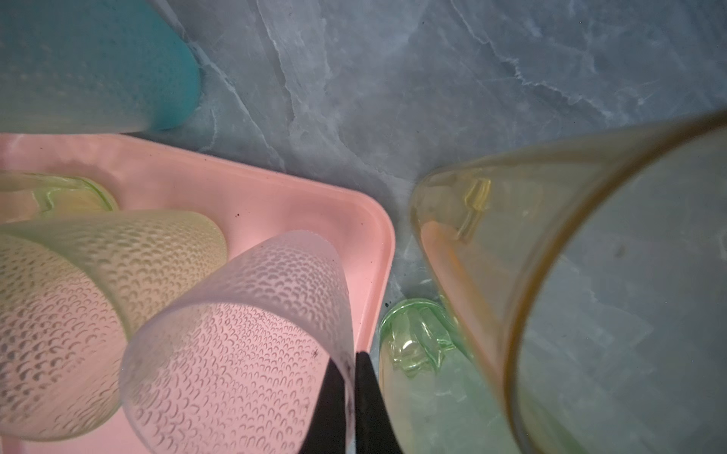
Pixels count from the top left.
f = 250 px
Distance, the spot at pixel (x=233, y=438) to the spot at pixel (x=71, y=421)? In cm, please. 5.7 cm
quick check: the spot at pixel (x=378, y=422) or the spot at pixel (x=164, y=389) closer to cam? the spot at pixel (x=378, y=422)
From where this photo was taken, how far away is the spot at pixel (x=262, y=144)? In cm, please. 17.2 cm
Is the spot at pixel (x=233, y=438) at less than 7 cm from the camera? no
